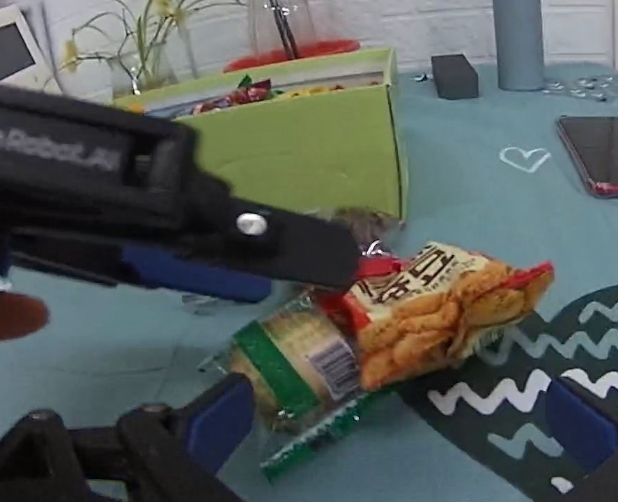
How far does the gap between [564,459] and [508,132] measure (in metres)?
0.352

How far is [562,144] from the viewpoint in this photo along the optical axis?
1.302 ft

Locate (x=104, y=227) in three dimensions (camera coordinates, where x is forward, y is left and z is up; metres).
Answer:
(0.113, 0.047, 0.005)

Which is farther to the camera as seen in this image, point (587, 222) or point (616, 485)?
point (587, 222)

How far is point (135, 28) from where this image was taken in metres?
0.806

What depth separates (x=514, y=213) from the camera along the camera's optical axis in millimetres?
314

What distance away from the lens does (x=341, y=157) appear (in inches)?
12.05

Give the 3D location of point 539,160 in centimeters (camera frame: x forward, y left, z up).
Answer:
(37.5, -17.9, 7.2)

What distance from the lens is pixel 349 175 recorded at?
1.022 ft

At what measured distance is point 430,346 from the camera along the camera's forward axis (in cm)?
18.1

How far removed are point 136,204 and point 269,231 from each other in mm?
41

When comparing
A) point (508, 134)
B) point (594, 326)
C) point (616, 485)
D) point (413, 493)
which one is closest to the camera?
point (616, 485)

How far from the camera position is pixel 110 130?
9.4 cm

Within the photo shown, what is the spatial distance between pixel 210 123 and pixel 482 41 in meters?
0.551

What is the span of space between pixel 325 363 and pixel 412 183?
219 millimetres

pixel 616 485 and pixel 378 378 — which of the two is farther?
pixel 378 378

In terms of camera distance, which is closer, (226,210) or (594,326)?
(226,210)

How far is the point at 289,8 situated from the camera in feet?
2.183

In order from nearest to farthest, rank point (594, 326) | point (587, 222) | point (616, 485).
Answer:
point (616, 485) → point (594, 326) → point (587, 222)

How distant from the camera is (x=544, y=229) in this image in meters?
0.291

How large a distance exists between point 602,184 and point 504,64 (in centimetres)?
32.1

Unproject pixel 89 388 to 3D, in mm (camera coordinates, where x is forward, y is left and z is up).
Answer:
(252, 119, -71)

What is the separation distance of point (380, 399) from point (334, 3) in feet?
2.202
